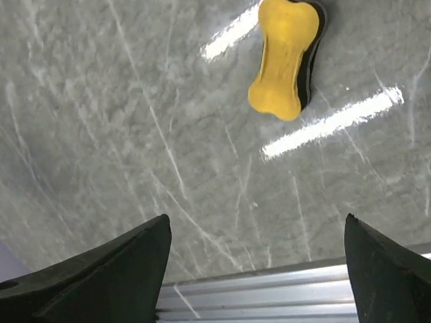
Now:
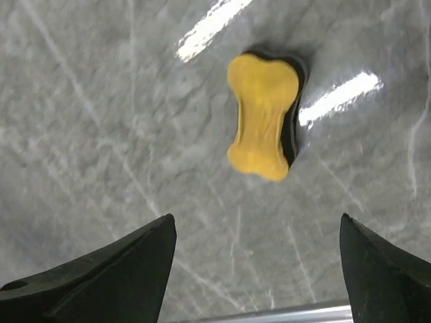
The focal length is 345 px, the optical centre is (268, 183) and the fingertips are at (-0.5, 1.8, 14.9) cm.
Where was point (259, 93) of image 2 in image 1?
[283, 32]
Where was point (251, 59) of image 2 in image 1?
out of view
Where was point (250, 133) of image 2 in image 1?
[270, 71]
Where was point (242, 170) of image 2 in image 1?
[259, 109]
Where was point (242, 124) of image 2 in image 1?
[264, 62]
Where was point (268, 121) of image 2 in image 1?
[288, 60]
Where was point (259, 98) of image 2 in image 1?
[283, 37]
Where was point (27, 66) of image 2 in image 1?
[78, 6]
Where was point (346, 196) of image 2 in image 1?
[350, 145]
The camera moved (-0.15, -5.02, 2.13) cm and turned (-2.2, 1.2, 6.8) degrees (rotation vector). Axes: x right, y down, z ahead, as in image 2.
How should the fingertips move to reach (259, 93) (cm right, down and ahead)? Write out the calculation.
Match in image 1: (283, 32)
Lens distortion: small
Corrected for the turn = (283, 32) rotated by (2.2, -1.2, -6.8) degrees = (257, 16)
Disparity in y = 16 - 93 = -77 px
Pixels from centre = 16 - 183 = -167 px
Depth = (focal length * move down - pixels from centre * move ahead) / disparity = (345 * (-5.02) - (-167) * 2.13) / (-77) = (-1731.9 - (-355.71)) / (-77) = -1376.19 / (-77) = 17.9 cm
Right of the camera = (x - centre x) * depth / focal length = (259 - 268) * 17.9 / 345 = -0.5 cm
Down from the camera = (y - centre y) * depth / focal length = (93 - 183) * 17.9 / 345 = -4.7 cm
From the fingertips = (right, down, depth) - fingertips = (-0.5, -4.7, 17.9) - (-0.5, 1.8, 14.9) = (0.0, -6.5, 3.0) cm
Between the fingers? no
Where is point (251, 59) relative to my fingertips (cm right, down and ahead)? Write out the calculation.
Match in image 1: out of view, so can't triangulate
Estimated depth ~ 16.6 cm
Right of the camera = (x - centre x) * depth / focal length = (251 - 268) * 16.6 / 345 = -0.8 cm
Down from the camera = (y - centre y) * depth / focal length = (59 - 183) * 16.6 / 345 = -6.0 cm
From the fingertips = (right, down, depth) - fingertips = (-0.8, -6.0, 16.6) - (-0.5, 1.8, 14.9) = (-0.3, -7.8, 1.7) cm
Between the fingers? no
